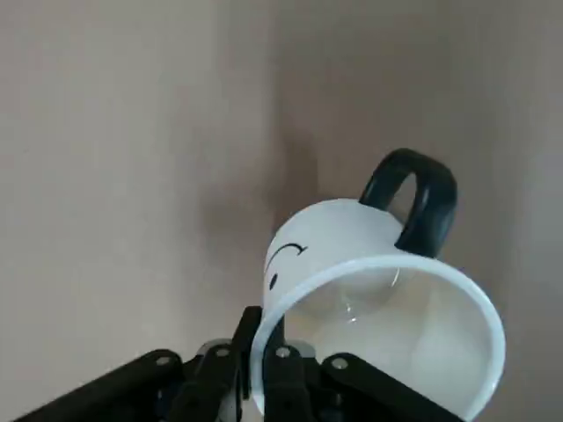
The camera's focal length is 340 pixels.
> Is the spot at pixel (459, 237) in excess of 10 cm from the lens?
Yes
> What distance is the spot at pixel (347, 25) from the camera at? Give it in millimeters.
182 mm.
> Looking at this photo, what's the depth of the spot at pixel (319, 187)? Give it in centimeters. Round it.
Approximately 20 cm.
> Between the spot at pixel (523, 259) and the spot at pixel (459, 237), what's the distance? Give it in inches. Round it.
About 2 in.
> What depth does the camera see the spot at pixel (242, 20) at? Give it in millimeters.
It's roughly 180 mm from the lens.
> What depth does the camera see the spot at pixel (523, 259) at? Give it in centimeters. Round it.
Roughly 22 cm from the viewpoint.
